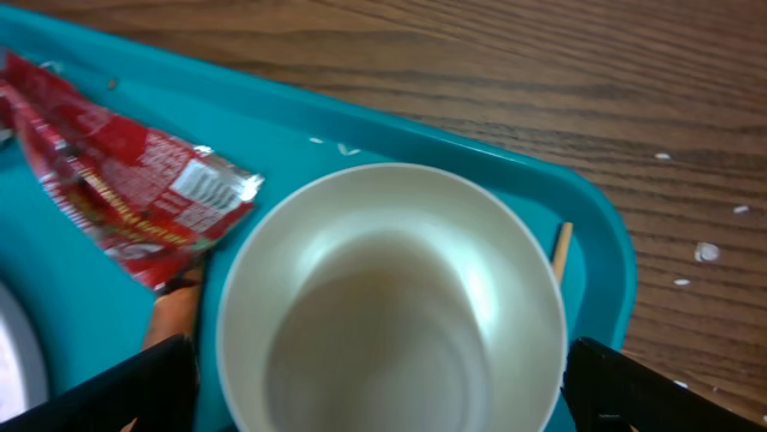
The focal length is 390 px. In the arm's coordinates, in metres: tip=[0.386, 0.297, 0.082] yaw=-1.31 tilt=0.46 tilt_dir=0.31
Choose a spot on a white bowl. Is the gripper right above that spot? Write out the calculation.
White bowl: at (392, 334)
Going straight down, the gripper lands at: (384, 301)
Offset right in the image ≈ 0.003 m
Offset up in the image ≈ -0.014 m
Image right, in the arm's axes = (cos(yaw), sin(yaw)) = (cos(-1.31), sin(-1.31)) = (0.258, -0.966)
Image up, in the arm's axes = (-sin(yaw), cos(yaw)) = (0.966, 0.258)
Move = offset right · image right + offset up · image up = 0.003 · (0.258, -0.966) + (-0.014) · (0.966, 0.258) = (-0.013, -0.007) m
Target = tip + move = (0.386, 0.297) + (-0.013, -0.007) = (0.373, 0.290) m
Distance to move = √((-0.013)² + (-0.007)²) = 0.015 m
Lined up (within 0.02 m)? 0.015 < 0.02, so yes
